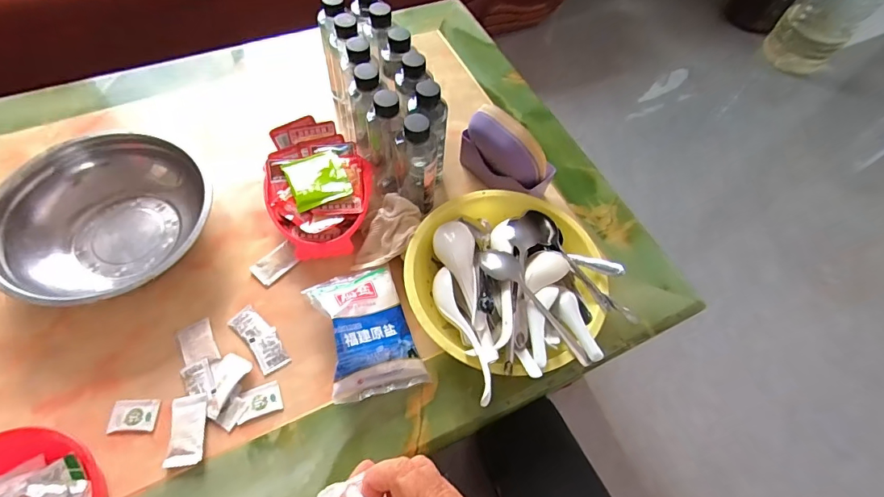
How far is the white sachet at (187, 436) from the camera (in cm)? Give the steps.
Opposite edges: (193, 394), (181, 467)
True size across the view ≈ 8.4 cm
Size in the image = √((193 - 181)² + (467 - 394)²) = 74 px
Focal length ≈ 450 px
Depth = focal length · true size / size in the image = 450 · 8.4 / 74 = 51.1 cm
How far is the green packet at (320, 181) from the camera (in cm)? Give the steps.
Opposite edges: (290, 190), (346, 170)
True size across the view ≈ 8.3 cm
Size in the image = √((346 - 290)² + (190 - 170)²) = 59 px
Depth = focal length · true size / size in the image = 450 · 8.3 / 59 = 63.3 cm
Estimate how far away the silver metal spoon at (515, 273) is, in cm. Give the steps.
Opposite edges: (479, 255), (588, 358)
True size across the view ≈ 18.3 cm
Size in the image = √((588 - 479)² + (358 - 255)²) = 150 px
Depth = focal length · true size / size in the image = 450 · 18.3 / 150 = 54.9 cm
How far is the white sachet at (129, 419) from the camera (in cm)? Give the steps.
Opposite edges: (109, 417), (158, 416)
True size across the view ≈ 5.6 cm
Size in the image = √((158 - 109)² + (417 - 416)²) = 49 px
Depth = focal length · true size / size in the image = 450 · 5.6 / 49 = 51.4 cm
